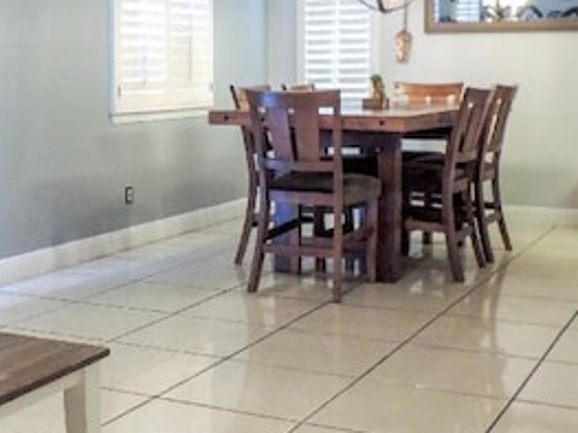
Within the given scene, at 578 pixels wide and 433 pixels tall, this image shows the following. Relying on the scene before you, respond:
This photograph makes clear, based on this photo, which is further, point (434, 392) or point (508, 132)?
point (508, 132)

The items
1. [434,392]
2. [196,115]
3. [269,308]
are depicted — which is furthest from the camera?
[196,115]

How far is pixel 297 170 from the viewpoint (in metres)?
5.31

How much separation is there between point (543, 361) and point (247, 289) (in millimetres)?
1646

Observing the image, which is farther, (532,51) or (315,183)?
(532,51)

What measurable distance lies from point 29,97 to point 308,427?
3047 mm

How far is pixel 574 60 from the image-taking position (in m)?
7.86

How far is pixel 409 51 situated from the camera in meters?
8.23

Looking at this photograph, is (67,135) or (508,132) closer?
(67,135)

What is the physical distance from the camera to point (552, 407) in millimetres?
3657

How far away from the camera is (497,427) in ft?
11.3

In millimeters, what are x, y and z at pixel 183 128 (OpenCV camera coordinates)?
(-690, -572, 7425)

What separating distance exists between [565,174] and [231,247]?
8.09 ft

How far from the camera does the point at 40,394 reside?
223 centimetres

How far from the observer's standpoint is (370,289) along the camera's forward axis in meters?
5.55

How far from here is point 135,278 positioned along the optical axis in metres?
5.82

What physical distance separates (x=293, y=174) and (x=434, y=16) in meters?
3.07

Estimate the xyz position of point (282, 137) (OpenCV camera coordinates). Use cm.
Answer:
(-4, -36, 529)

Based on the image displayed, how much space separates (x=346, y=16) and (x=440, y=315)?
12.8 feet

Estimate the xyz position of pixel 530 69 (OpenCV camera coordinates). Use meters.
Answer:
(1.58, -0.96, 7.97)

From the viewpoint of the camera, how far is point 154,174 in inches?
280

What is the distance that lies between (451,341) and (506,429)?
1115 millimetres

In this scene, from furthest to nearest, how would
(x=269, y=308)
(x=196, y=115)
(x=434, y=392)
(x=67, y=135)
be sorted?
(x=196, y=115), (x=67, y=135), (x=269, y=308), (x=434, y=392)
